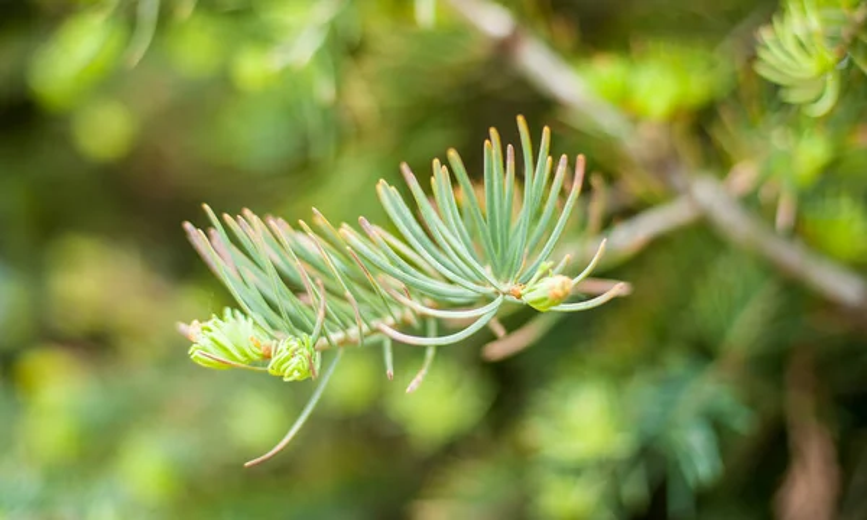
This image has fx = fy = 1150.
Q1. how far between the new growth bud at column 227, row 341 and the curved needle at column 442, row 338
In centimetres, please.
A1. 4

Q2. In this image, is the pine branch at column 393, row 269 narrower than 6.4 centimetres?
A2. yes

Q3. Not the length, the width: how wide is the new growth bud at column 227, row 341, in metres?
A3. 0.01

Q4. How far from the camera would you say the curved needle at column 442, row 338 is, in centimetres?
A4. 22

